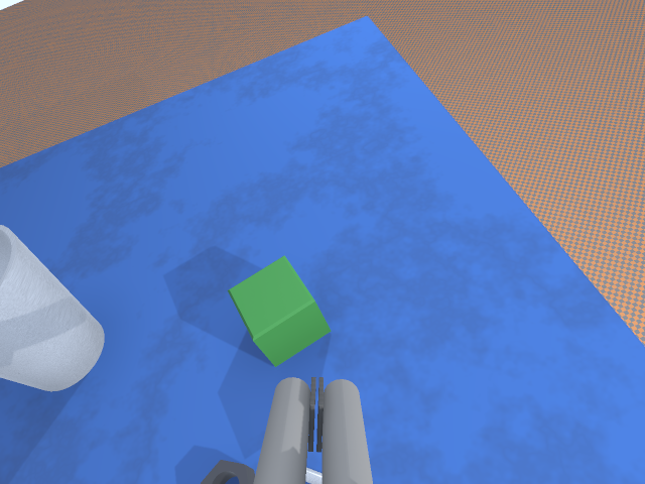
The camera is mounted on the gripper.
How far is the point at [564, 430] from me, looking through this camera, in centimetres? 23.4 centimetres
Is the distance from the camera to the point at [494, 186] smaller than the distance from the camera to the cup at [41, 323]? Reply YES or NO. NO
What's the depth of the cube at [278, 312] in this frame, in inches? 10.6 inches
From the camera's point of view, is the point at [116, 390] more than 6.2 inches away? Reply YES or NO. YES
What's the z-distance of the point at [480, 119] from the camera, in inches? 66.3 inches
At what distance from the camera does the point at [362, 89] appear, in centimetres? 44.2 centimetres
